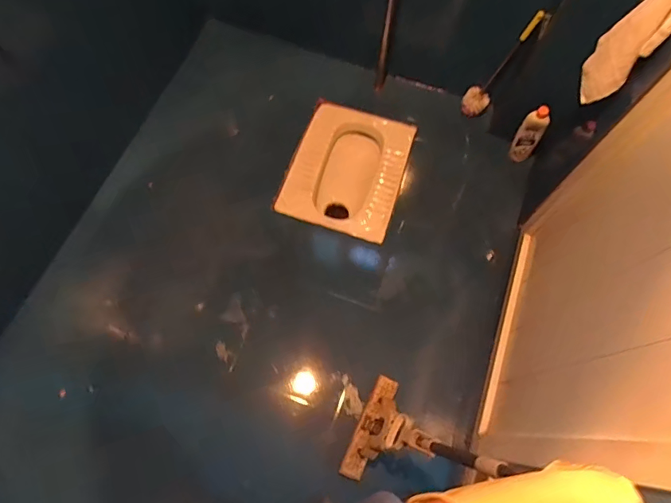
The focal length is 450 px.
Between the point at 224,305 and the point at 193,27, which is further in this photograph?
the point at 193,27

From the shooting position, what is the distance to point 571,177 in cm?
125.2

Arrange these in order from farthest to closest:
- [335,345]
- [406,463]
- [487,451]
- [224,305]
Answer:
1. [335,345]
2. [224,305]
3. [406,463]
4. [487,451]

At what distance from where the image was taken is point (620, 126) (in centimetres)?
109.1

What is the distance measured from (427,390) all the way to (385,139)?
1258 millimetres

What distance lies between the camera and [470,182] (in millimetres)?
2092

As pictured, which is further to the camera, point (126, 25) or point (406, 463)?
point (126, 25)

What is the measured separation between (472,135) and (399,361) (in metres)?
1.147

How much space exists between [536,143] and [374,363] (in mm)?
1305

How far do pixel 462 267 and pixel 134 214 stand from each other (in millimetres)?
1445

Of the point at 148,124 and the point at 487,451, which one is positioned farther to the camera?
the point at 148,124

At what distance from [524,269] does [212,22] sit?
1540mm

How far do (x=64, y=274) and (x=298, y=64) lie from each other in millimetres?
1181

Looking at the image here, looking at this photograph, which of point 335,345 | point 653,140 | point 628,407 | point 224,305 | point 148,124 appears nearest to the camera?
point 628,407

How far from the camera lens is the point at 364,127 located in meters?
1.731

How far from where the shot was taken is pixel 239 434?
4.180ft

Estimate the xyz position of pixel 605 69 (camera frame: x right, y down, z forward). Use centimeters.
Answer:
(62.5, -42.1, 104.0)

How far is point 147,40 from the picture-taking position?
6.613 ft

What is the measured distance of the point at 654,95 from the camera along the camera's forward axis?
0.976 metres

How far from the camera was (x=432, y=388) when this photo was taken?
222.6 cm

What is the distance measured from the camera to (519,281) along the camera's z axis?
134.1 centimetres

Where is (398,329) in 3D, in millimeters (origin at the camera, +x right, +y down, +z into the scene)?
(320, 399, 2287)

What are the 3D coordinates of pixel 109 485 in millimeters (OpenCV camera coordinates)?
(-560, 581, 1120)
